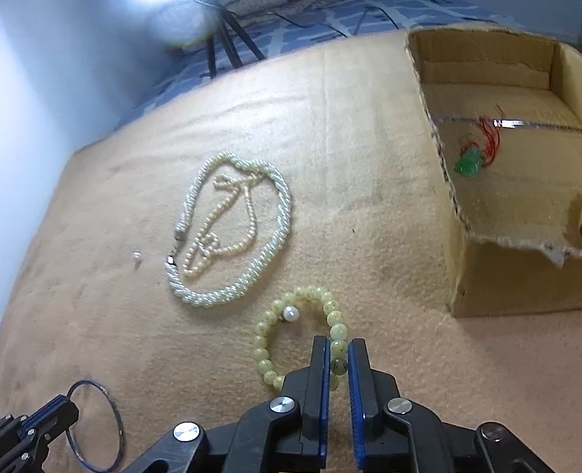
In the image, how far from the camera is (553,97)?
0.200 m

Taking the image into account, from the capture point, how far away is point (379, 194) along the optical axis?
0.649 ft

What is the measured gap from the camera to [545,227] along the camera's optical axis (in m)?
0.132

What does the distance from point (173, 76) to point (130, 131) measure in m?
0.424

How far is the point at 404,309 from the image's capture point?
0.144 metres

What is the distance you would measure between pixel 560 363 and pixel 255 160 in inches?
10.77

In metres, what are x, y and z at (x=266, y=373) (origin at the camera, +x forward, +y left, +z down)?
(0.144, 0.014, 0.068)

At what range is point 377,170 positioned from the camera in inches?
8.40

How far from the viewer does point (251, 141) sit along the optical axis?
30.1 cm

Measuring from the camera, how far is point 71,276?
0.286 meters

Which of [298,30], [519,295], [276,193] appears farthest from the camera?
[298,30]

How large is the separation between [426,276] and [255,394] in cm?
10.9

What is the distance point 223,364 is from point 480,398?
13.6 centimetres

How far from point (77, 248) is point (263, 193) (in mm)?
262

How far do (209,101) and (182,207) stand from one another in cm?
24.0

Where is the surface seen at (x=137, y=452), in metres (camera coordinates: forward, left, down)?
(0.142, 0.105, 0.131)

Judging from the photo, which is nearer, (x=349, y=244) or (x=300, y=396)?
(x=300, y=396)

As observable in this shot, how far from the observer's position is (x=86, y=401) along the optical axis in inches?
7.03

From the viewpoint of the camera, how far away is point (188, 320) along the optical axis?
0.619ft

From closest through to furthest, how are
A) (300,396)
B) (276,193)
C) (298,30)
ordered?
(300,396) → (276,193) → (298,30)

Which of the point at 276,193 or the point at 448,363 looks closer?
the point at 448,363

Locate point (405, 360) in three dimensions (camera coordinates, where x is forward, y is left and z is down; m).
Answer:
(0.128, -0.053, 0.058)
